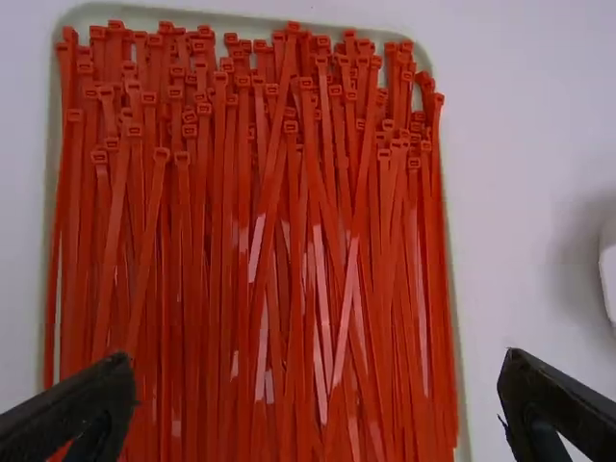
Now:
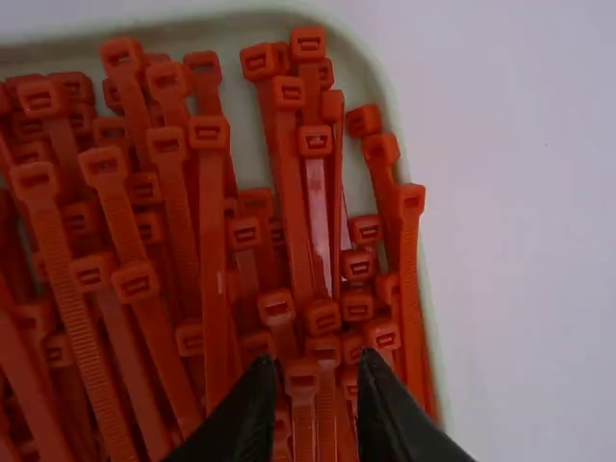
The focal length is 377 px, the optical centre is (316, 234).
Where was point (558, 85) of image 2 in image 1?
[496, 87]
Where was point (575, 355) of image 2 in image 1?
[503, 200]
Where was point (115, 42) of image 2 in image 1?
[347, 30]
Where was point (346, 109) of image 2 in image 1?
[415, 72]
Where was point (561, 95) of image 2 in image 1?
[497, 91]
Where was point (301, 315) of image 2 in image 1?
[396, 132]
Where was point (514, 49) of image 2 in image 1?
[479, 70]
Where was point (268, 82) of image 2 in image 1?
[392, 54]
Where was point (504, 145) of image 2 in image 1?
[474, 104]
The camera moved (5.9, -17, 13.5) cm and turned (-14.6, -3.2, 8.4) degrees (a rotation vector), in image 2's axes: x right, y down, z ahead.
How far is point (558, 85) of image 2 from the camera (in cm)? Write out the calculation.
In image 1: (496, 87)
Lens distortion: small
With the camera's turn undone = (496, 87) rotated by (14.6, 3.2, -8.4) degrees = (519, -79)
Shift in y = -79 - 85 = -164 px
Pixels from centre = -79 - 234 = -313 px
Depth = (focal length * move down - pixels from centre * move ahead) / shift = (377 * (-17) - (-313) * 13.5) / (-164) = (-6409 - (-4225.5)) / (-164) = -2183.5 / (-164) = 13.3 cm
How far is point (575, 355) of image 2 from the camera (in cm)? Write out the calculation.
In image 1: (503, 200)
Lens distortion: small
With the camera's turn undone = (503, 200) rotated by (14.6, 3.2, -8.4) degrees = (529, 64)
Shift in y = 64 - 355 = -291 px
Pixels from centre = 64 - 234 = -170 px
Depth = (focal length * move down - pixels from centre * move ahead) / shift = (377 * (-17) - (-170) * 13.5) / (-291) = (-6409 - (-2295)) / (-291) = -4114 / (-291) = 14.1 cm
